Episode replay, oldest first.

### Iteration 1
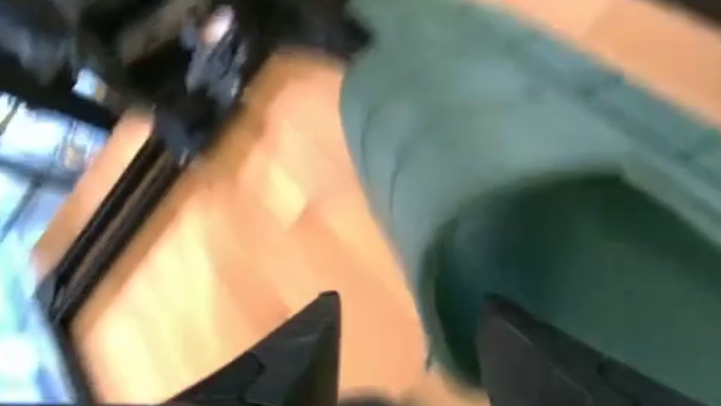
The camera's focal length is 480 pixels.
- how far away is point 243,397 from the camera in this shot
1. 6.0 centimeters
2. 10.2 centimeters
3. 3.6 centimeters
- 1
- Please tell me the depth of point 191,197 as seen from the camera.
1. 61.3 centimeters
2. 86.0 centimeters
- 1
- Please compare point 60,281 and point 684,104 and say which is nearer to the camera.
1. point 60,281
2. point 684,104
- 2
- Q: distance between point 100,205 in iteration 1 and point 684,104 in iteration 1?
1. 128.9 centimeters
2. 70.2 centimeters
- 2
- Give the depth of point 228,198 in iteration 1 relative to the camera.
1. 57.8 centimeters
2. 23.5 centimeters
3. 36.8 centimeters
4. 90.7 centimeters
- 1

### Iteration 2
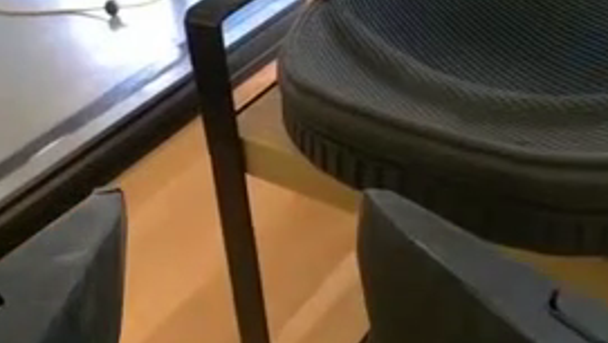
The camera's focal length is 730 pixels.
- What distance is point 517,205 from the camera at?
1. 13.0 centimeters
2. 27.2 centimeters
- 1
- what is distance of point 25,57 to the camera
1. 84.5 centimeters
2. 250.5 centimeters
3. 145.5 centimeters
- 2
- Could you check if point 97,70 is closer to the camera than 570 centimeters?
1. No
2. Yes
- 2
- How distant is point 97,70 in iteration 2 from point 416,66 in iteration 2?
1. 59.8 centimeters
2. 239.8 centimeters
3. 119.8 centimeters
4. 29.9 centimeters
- 2
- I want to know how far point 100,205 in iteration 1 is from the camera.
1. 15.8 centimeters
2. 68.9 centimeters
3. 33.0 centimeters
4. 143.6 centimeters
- 2
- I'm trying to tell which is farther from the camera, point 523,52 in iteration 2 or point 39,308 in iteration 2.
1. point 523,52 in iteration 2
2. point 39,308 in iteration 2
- 1
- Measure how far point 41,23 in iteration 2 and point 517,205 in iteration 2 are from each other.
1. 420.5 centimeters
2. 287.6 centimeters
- 2
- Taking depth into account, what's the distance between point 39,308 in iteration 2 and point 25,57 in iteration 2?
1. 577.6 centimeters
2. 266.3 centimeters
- 2
